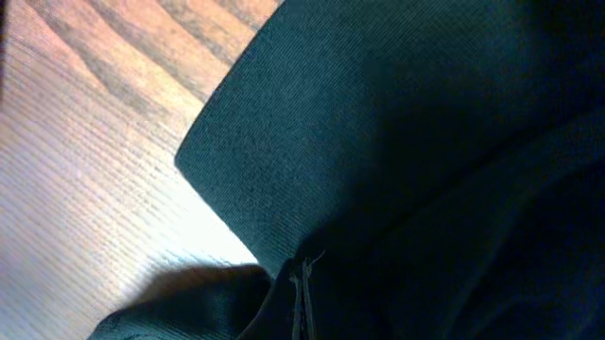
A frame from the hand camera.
depth of the point at (109, 193)
Roughly is fine.

~5 inches.

Depth reading at the point at (410, 170)? Roughly is fine.

~4 inches.

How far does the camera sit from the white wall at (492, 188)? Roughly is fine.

Not visible.

Estimate how far from the lens the black fabric at (378, 142) is. Roughly is fine.

~4 inches.

